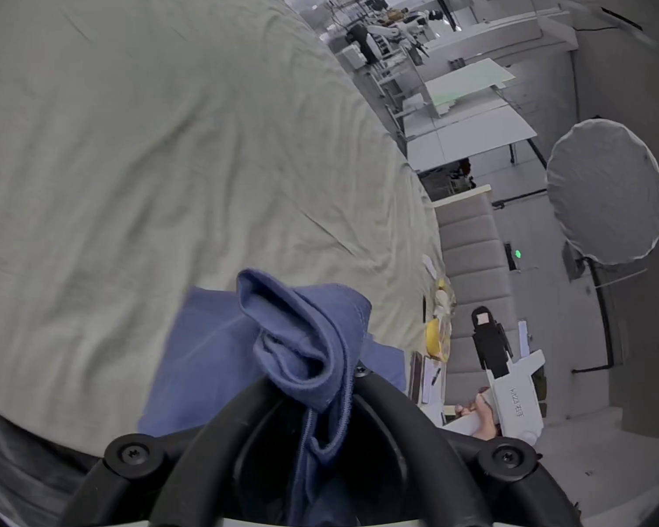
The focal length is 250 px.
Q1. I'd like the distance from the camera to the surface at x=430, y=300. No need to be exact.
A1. 94 centimetres

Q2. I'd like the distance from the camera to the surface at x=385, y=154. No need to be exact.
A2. 87 centimetres

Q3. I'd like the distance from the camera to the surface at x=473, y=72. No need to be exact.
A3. 286 centimetres

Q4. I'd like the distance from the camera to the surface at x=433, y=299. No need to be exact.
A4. 99 centimetres

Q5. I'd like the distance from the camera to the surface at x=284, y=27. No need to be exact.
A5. 49 centimetres

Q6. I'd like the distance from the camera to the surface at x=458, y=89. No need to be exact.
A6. 287 centimetres

